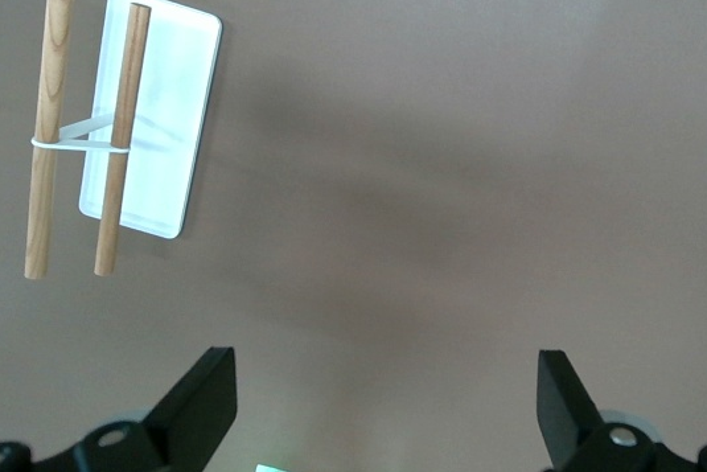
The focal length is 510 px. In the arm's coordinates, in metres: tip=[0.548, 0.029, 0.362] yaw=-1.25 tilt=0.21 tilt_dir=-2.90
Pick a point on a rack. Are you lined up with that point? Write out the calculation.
Rack: at (168, 127)
Going straight down, the gripper lands at: (416, 122)
Error right in the image ≈ -0.248 m
Error up in the image ≈ -0.001 m
Image right, in the arm's axes = (cos(yaw), sin(yaw)) = (cos(-1.25), sin(-1.25)) = (0.315, -0.949)
Image up, in the arm's axes = (-sin(yaw), cos(yaw)) = (0.949, 0.315)
Move = error right · image right + error up · image up = -0.248 · (0.315, -0.949) + (-0.001) · (0.949, 0.315) = (-0.079, 0.235) m
Target = tip + move = (0.548, 0.029) + (-0.079, 0.235) = (0.469, 0.264) m
Length of the move = √((-0.079)² + 0.235²) = 0.248 m
Lined up (within 0.02 m)? 0.248 ≥ 0.02, so no
